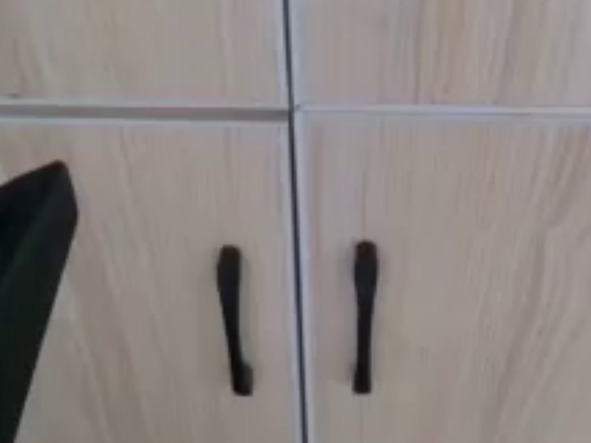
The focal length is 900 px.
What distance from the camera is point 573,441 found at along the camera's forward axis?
26.91 inches

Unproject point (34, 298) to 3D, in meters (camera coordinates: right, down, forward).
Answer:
(-0.031, 0.009, 0.111)

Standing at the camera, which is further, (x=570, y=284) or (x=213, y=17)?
(x=570, y=284)

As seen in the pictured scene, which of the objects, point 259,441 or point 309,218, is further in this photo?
point 259,441

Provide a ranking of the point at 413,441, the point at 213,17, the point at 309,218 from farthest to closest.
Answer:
the point at 413,441, the point at 309,218, the point at 213,17

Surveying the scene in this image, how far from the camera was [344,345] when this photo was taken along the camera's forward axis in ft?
1.901

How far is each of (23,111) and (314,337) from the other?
0.237 m

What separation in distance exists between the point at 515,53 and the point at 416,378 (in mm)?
286

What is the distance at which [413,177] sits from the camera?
453 millimetres

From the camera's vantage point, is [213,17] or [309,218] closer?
[213,17]

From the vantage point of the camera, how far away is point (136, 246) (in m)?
0.504

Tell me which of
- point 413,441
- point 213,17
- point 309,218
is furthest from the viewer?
point 413,441

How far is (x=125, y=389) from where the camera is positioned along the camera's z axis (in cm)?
63.6

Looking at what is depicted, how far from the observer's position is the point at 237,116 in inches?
16.62

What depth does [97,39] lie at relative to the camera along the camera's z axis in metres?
0.390

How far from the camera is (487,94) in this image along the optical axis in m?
0.410

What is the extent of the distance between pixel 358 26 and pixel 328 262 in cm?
16.9

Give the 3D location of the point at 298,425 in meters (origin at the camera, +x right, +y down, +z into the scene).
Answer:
(0.004, 0.153, 0.672)

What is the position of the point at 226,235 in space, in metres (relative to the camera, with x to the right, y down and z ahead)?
(-0.036, 0.008, 0.492)

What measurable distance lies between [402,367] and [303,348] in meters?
0.071

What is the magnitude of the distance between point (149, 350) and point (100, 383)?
6.0 centimetres

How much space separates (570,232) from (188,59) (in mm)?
231

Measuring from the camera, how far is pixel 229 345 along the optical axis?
0.564 metres
